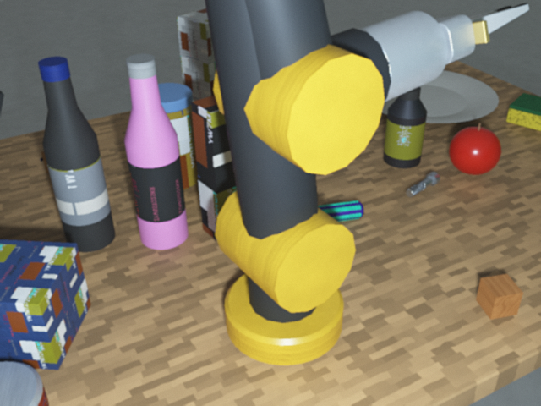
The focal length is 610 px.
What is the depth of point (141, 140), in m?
0.67
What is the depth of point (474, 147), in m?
0.84
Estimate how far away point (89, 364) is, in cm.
59.6
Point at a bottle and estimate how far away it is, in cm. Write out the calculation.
Location: (405, 130)
Opposite edges: (387, 125), (424, 128)
Apparent size = √((424 − 387)² + (128 − 125)²) = 37 px
Physical size ≈ 5.4 cm
Distance from the camera = focal length × physical size / apparent size = 610 × 5.4 / 37 = 89.0 cm
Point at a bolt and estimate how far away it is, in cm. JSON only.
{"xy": [423, 183], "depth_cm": 84.1}
